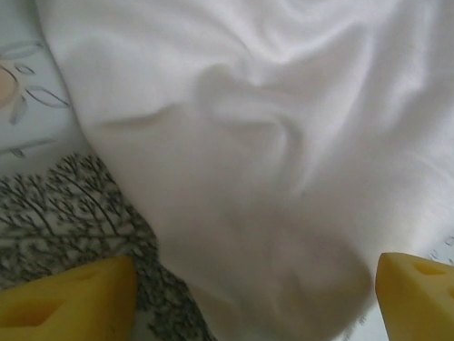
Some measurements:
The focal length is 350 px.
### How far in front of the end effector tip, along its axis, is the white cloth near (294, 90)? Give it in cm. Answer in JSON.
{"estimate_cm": 4.1}

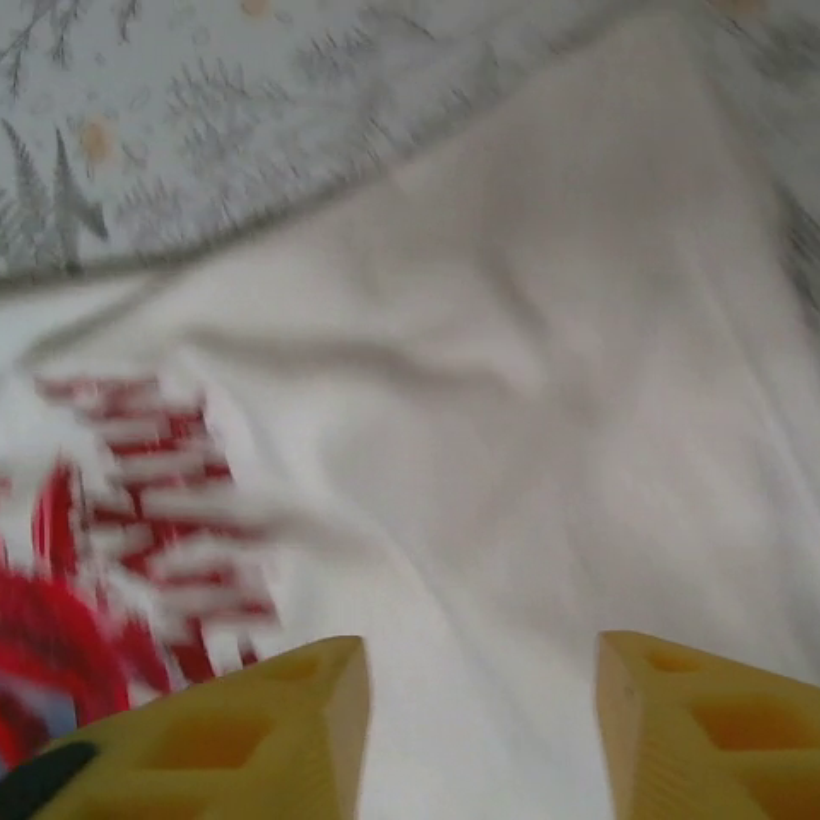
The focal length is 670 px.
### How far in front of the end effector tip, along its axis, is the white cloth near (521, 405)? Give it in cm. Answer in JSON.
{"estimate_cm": 10.8}

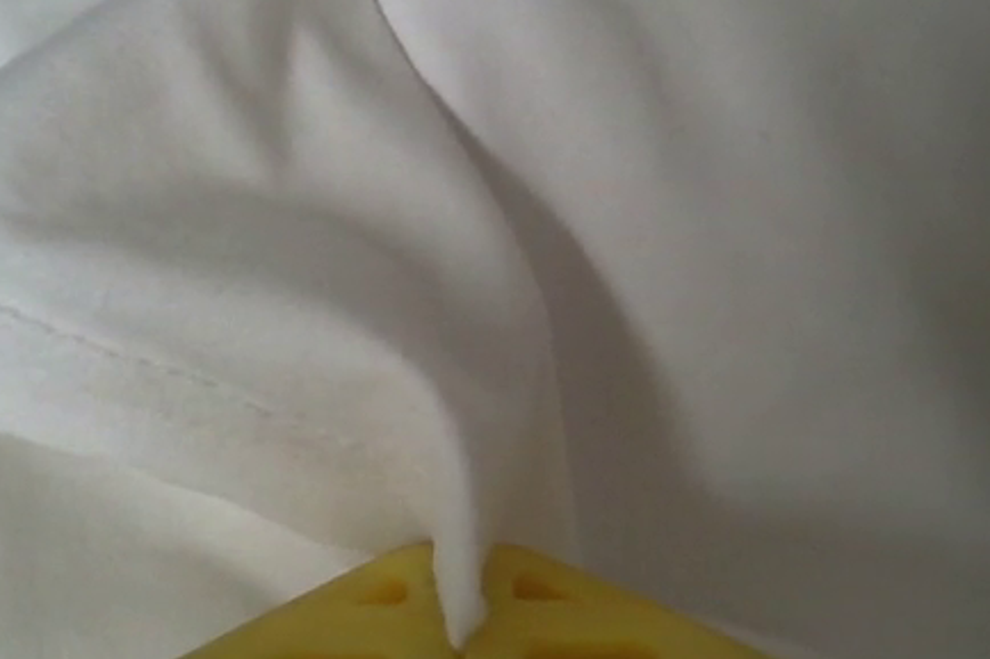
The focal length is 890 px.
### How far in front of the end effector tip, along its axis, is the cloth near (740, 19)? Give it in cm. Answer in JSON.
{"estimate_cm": 4.9}

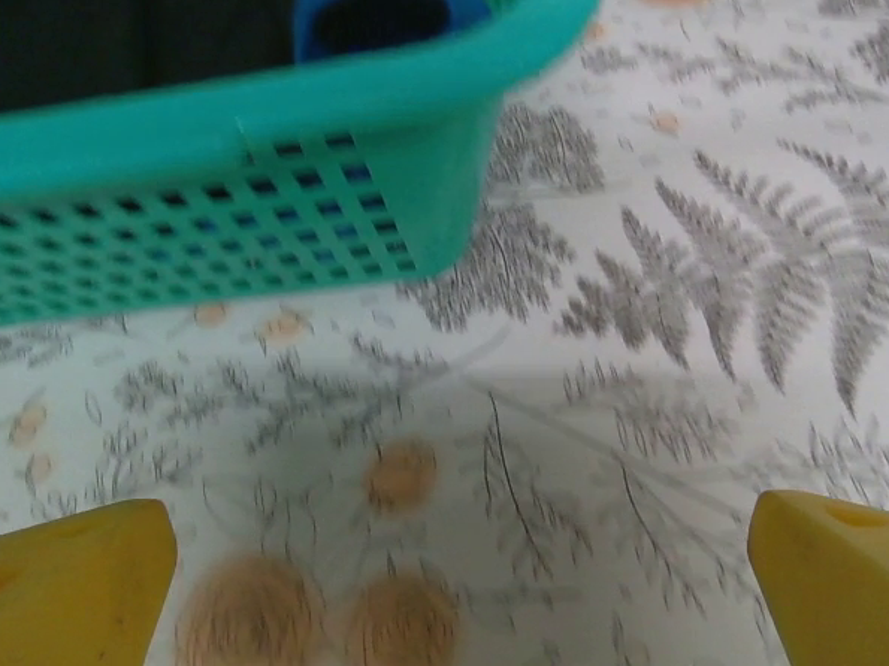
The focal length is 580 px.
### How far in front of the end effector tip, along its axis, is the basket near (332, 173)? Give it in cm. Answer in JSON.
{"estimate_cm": 5.4}

